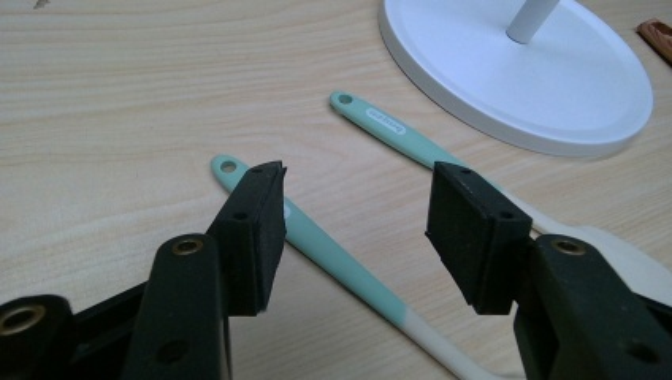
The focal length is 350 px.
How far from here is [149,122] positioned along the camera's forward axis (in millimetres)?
168

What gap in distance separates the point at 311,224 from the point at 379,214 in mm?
36

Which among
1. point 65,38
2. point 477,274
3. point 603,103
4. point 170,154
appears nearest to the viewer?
point 477,274

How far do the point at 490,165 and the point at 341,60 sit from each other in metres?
0.112

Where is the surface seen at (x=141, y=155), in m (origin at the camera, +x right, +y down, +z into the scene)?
(-0.089, -0.016, 0.158)

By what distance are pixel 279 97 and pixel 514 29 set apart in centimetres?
18.3

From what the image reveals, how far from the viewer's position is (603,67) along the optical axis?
259 mm

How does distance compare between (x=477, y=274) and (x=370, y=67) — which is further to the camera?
(x=370, y=67)

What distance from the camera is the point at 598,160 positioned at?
0.712 ft

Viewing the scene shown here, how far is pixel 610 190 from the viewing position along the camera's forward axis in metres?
0.205

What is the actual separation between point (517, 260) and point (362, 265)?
0.075 m

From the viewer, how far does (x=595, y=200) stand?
0.198 metres

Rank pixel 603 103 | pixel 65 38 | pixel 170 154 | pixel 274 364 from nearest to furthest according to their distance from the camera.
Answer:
pixel 274 364
pixel 170 154
pixel 65 38
pixel 603 103

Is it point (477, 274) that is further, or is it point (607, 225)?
point (607, 225)

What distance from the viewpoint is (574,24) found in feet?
0.935

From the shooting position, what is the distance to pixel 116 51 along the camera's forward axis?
7.41 inches

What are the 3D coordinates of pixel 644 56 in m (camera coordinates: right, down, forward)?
(0.274, -0.119, 0.303)

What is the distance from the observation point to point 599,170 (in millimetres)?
213

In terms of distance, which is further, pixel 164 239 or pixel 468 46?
pixel 468 46

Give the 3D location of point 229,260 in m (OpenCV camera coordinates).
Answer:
(-0.024, 0.016, 0.077)

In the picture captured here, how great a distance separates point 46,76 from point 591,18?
0.398 m

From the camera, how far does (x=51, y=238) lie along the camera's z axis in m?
0.132

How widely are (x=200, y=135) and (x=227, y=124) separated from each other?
0.015 m
